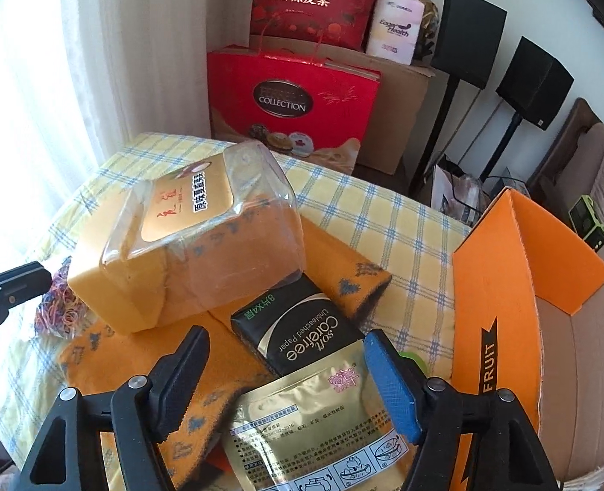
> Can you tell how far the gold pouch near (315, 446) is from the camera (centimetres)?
9.4 cm
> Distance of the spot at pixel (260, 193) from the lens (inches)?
4.4 in
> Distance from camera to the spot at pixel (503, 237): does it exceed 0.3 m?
no
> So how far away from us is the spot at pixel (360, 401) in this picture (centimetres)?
10.6 cm
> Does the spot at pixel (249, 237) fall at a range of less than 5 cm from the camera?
no
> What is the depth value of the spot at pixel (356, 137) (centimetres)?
44.6 cm
